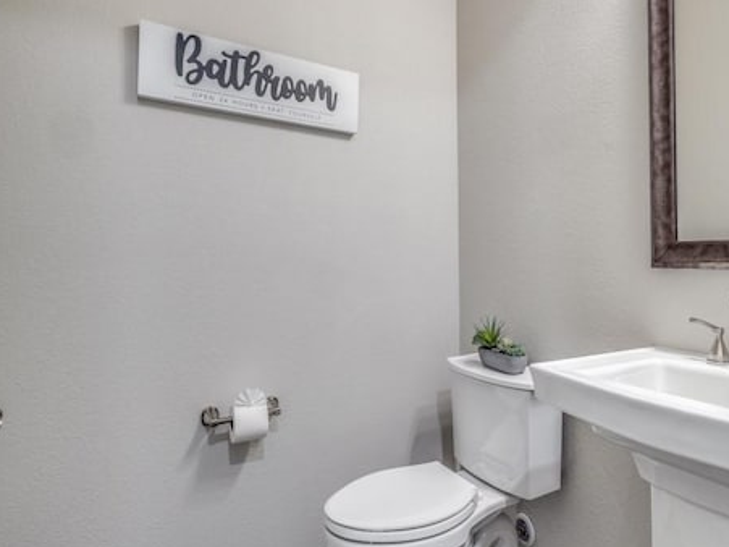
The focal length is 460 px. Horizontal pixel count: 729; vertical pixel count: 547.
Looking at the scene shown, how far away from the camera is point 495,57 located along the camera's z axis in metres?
1.61

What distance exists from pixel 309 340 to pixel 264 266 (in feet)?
0.94

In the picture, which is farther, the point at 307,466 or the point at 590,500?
the point at 307,466

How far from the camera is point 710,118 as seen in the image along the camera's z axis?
0.99 m

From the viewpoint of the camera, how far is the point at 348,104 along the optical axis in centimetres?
156

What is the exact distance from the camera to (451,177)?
180 centimetres

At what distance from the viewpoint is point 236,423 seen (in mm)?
1371

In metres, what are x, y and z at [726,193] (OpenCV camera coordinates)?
(0.85, -0.19, 0.97)

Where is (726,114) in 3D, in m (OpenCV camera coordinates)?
(0.85, -0.37, 0.97)

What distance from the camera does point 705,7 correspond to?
3.23 feet

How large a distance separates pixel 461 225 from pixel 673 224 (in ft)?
2.76

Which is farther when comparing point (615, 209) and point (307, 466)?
point (307, 466)

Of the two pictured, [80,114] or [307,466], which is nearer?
[80,114]

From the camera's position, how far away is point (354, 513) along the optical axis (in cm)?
121

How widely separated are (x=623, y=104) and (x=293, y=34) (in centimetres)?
104

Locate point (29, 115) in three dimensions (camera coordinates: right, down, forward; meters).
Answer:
(-0.81, -0.39, 1.23)

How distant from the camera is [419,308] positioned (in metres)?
1.75

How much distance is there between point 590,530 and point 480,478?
34cm

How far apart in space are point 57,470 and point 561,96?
5.66 feet

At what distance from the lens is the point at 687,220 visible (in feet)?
3.40

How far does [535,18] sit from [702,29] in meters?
0.56
